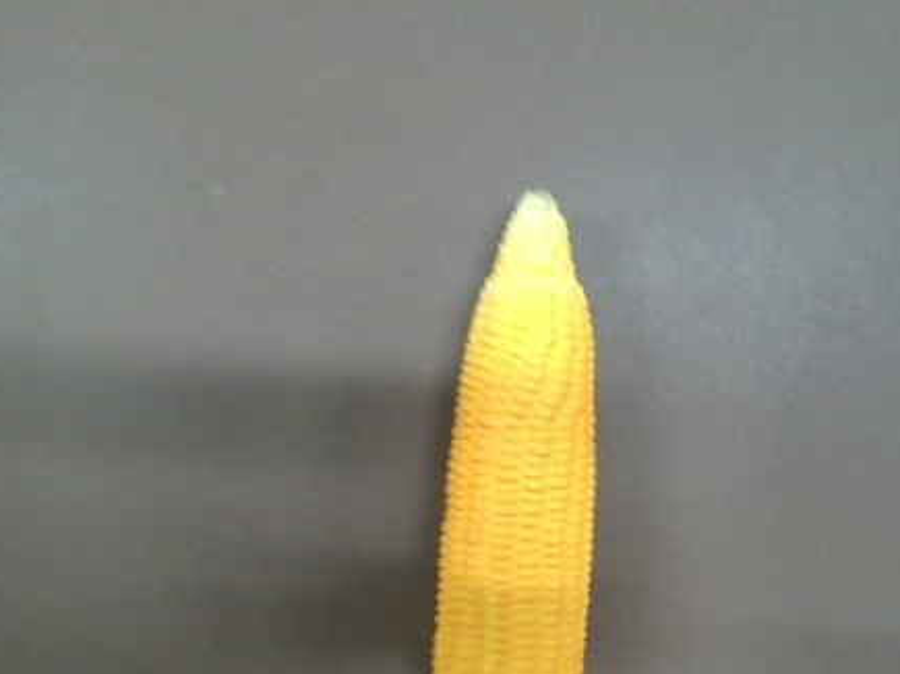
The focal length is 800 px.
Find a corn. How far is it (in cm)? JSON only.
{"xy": [520, 499], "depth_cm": 23.4}
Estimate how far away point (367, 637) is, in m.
0.280
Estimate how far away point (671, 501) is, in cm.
27.3
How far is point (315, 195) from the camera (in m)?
0.263
